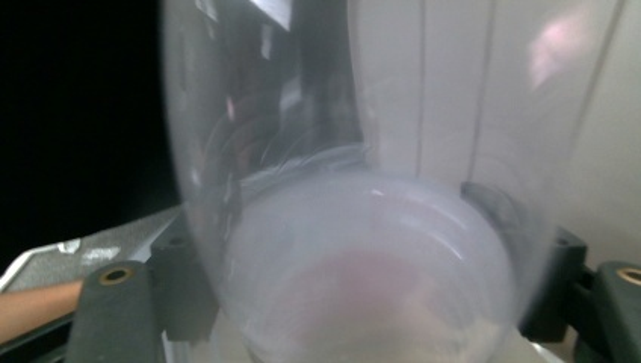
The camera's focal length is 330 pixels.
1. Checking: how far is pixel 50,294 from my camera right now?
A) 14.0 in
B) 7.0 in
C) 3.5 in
A)
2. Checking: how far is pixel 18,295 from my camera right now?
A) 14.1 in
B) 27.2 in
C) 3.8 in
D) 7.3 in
A)
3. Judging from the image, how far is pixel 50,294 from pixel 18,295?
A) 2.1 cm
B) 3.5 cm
B)
